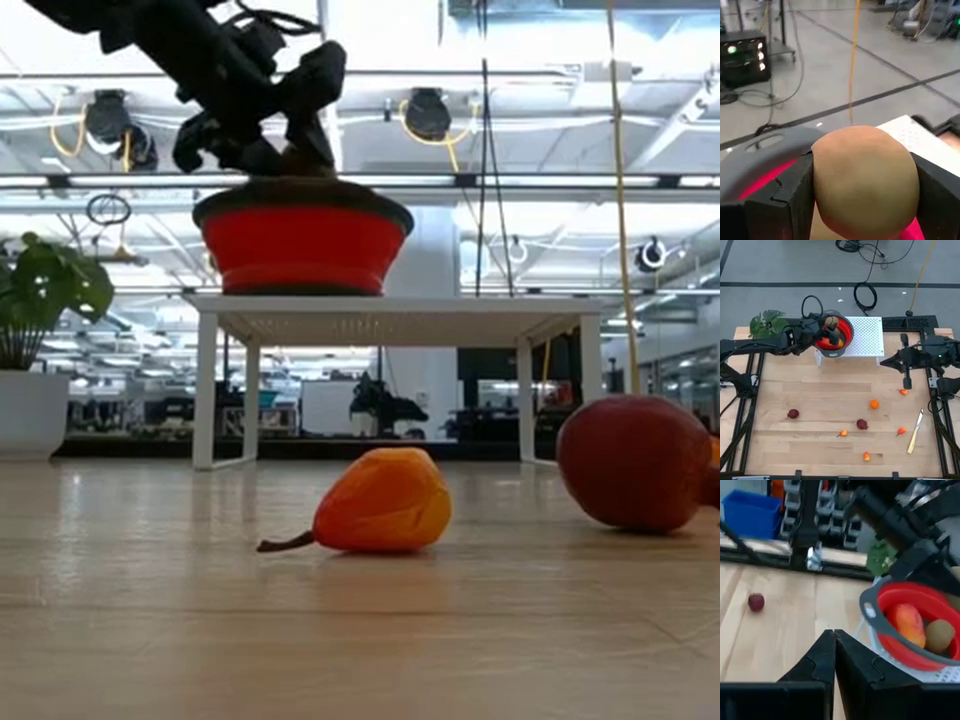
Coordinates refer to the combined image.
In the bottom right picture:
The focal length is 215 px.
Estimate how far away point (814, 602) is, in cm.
64.4
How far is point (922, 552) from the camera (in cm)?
24.8
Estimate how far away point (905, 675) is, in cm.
6.1
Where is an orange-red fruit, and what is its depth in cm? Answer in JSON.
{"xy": [908, 625], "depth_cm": 35.9}
